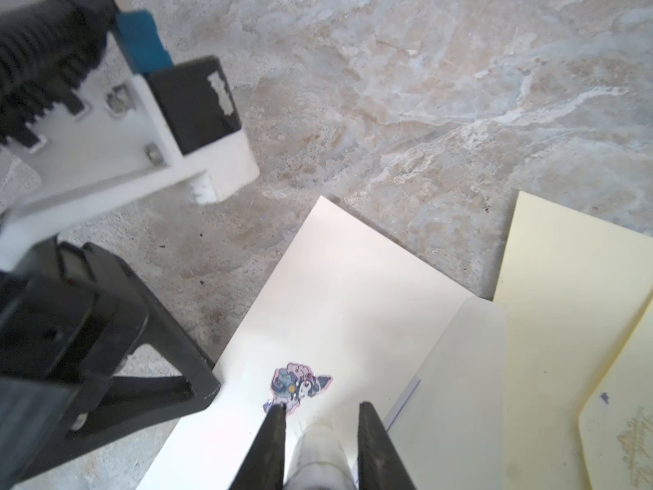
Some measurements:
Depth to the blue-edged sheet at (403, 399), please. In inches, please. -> 5.9
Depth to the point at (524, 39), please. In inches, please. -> 9.0
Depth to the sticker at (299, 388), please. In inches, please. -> 6.0
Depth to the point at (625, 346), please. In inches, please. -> 6.1
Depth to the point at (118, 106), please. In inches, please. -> 3.7
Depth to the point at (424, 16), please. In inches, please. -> 9.5
